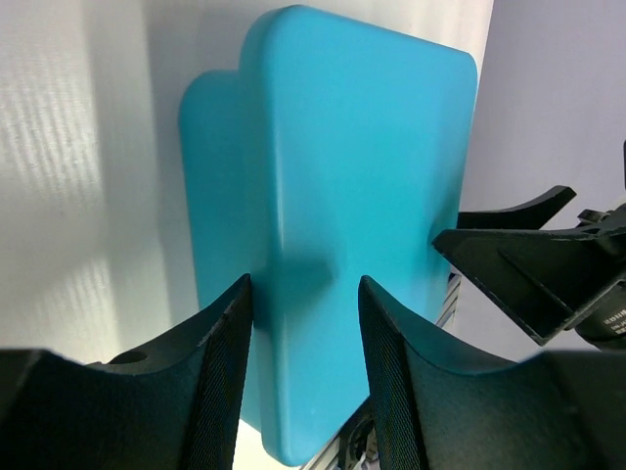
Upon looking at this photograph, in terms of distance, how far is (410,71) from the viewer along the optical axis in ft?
0.551

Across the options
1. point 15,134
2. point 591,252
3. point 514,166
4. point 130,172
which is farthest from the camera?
point 514,166

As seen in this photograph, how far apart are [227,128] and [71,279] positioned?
0.256 feet

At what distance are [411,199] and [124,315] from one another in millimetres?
144

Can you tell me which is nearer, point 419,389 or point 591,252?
point 419,389

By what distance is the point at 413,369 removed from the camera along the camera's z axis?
0.076m

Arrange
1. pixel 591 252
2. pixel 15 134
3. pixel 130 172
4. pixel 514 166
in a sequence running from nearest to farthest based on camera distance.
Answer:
pixel 15 134
pixel 130 172
pixel 591 252
pixel 514 166

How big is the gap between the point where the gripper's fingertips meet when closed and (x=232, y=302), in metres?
0.039

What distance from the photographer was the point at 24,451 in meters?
0.035

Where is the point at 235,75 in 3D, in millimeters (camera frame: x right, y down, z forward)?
(-28, -56, 134)

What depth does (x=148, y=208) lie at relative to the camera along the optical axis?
0.509 ft

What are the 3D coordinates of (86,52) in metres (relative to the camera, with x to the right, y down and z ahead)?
(-0.074, -0.060, 0.123)

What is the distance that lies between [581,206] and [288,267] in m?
0.592

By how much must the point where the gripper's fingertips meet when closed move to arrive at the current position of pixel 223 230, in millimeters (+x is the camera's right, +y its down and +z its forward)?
(-34, -21, 8)

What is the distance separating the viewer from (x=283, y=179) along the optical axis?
4.85 inches

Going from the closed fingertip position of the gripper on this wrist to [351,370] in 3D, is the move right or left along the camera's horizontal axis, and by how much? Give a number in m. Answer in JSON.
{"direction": "right", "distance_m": 0.022}

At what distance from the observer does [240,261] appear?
155mm

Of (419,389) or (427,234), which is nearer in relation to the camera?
(419,389)

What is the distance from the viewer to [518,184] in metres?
0.603

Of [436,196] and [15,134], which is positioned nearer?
[15,134]

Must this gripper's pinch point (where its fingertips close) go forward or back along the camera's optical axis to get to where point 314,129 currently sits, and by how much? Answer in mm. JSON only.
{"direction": "back", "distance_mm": 20}

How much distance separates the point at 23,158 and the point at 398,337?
121 mm

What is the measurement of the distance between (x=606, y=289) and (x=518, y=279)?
0.041 m

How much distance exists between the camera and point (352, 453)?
418 millimetres

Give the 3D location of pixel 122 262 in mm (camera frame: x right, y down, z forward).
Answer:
(-76, 10, 152)

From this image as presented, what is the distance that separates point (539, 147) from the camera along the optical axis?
1.875ft
